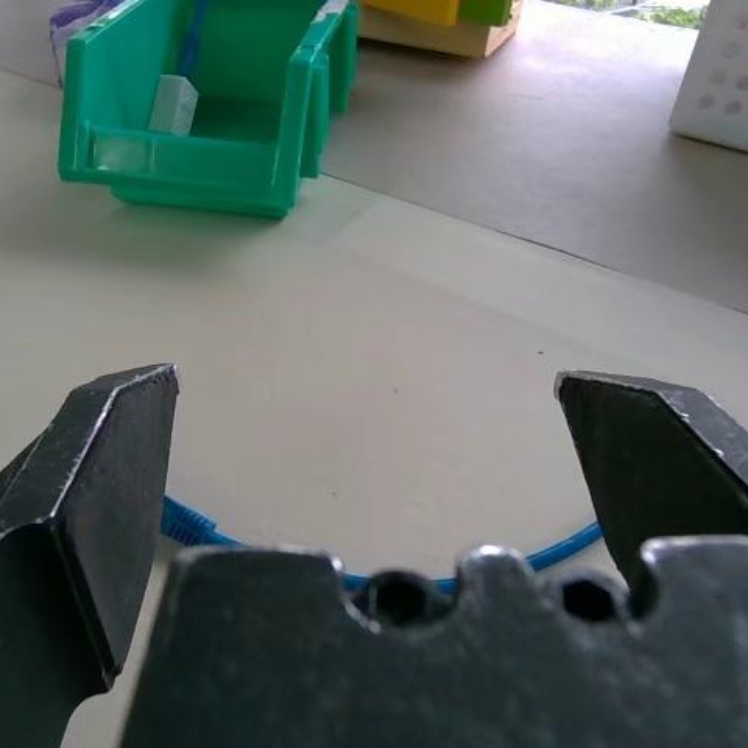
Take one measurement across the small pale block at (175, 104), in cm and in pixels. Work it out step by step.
Real span ≈ 2.3 cm
Opposite edges: (154, 100), (193, 109)
Span in the image = √((193 - 154)² + (109 - 100)²) = 40 px
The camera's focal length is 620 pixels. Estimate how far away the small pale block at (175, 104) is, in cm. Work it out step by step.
Depth = focal length × real span / span in the image = 620 × 2.3 / 40 = 35.6 cm
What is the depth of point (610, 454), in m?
0.087
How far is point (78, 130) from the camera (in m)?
0.299
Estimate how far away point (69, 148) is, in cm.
30.2
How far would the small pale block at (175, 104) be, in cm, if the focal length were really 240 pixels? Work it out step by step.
Depth = focal length × real span / span in the image = 240 × 2.3 / 40 = 13.8 cm
